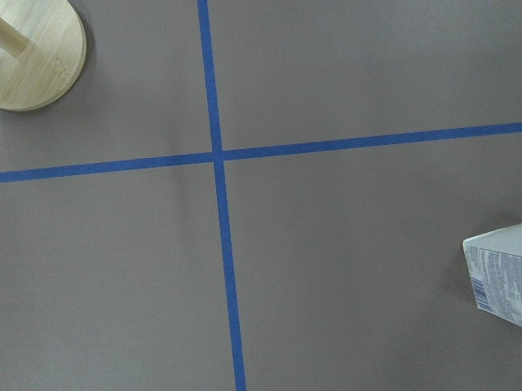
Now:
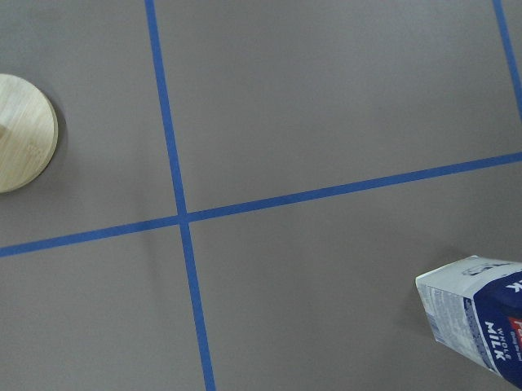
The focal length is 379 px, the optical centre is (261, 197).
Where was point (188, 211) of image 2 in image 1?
[224, 149]
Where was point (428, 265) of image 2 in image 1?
[478, 229]
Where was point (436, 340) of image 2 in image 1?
[479, 307]
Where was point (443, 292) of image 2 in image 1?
[501, 255]
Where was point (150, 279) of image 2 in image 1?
[178, 219]
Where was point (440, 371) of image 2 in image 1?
[479, 341]
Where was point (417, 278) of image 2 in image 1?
[465, 240]
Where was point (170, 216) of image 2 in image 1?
[204, 152]
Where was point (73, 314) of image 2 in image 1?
[93, 248]
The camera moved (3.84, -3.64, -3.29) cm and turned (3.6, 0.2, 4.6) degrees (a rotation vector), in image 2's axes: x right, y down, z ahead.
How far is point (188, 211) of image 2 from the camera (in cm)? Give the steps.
Match in image 1: (224, 149)
Lens distortion: small
Corrected for the turn = (224, 149) rotated by (-3.6, -0.2, -4.6) degrees = (220, 176)
Disparity in y = 176 - 211 = -35 px
Pixels from centre = 176 - 197 = -21 px
Depth = (focal length × move down - pixels from centre × move ahead) / disparity = (379 × (-3.64) - (-21) × (-3.29)) / (-35) = (-1379.56 - 69.09) / (-35) = -1448.65 / (-35) = 41.4 cm
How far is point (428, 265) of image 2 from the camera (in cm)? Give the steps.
Match in image 1: (478, 229)
Lens distortion: small
Corrected for the turn = (478, 229) rotated by (-3.6, -0.2, -4.6) degrees = (480, 235)
Disparity in x = 480 - 428 = 52 px
Pixels from centre = 480 - 261 = 219 px
Depth = (focal length × move right - pixels from centre × move ahead) / disparity = (379 × 3.84 - 219 × (-3.29)) / 52 = (1455.36 - (-720.51)) / 52 = 2175.87 / 52 = 41.8 cm
